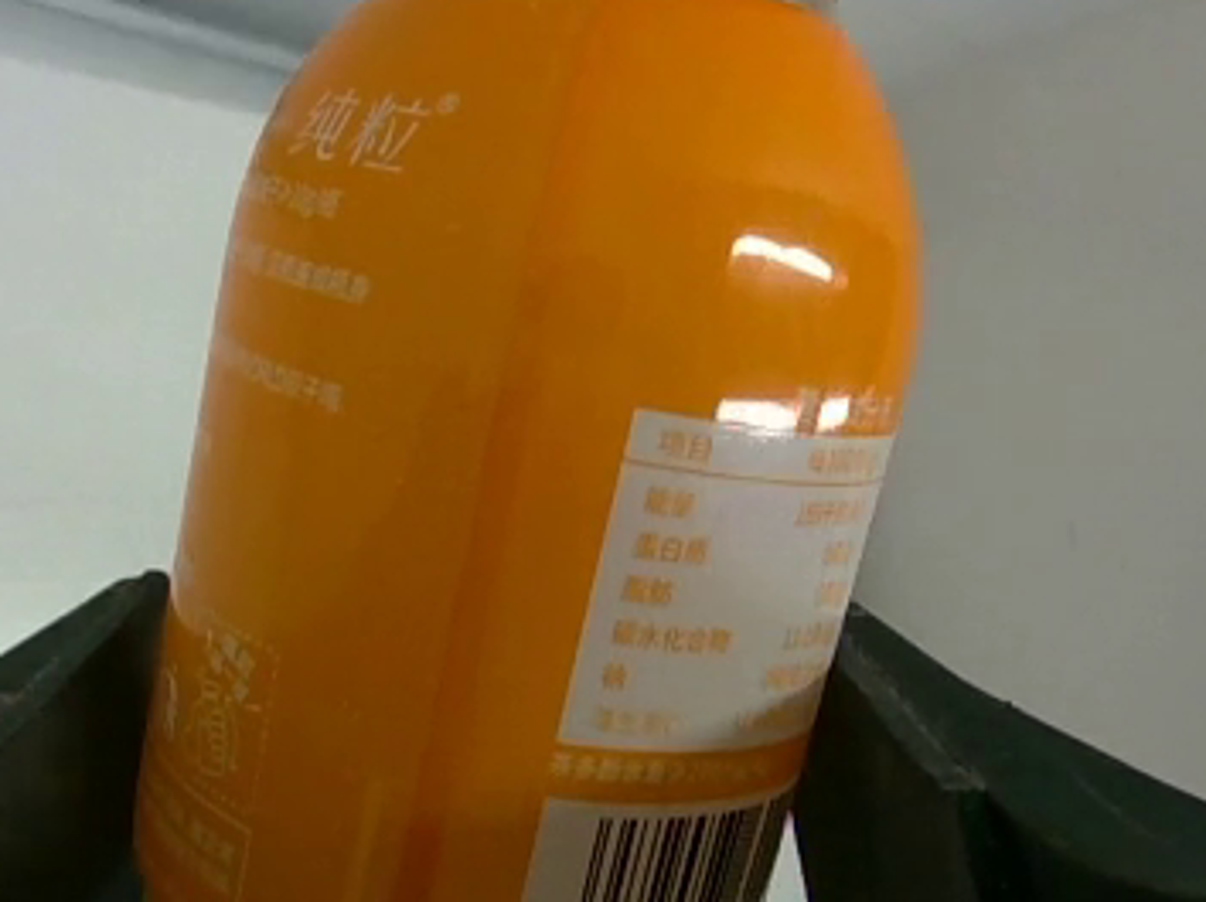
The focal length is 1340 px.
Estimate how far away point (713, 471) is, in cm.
10.0
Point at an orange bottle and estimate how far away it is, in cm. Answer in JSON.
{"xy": [563, 345], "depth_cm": 9.6}
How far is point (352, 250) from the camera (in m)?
0.101
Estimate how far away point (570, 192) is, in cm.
9.6
